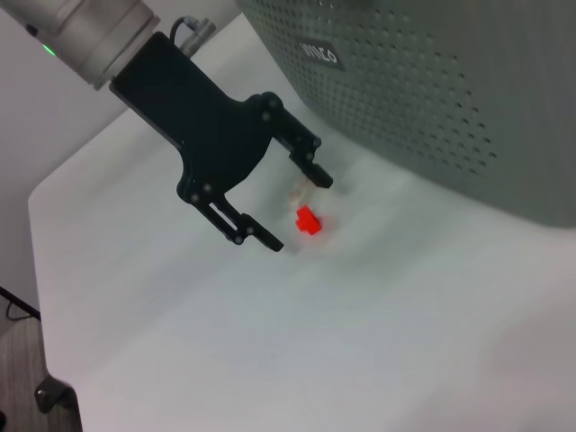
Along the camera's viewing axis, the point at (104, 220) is 0.593 metres out.
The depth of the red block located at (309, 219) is 0.397 metres.
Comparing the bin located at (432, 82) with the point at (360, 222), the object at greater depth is the point at (360, 222).
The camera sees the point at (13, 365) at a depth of 1.946 metres.
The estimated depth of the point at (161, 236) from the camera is 0.514 metres.
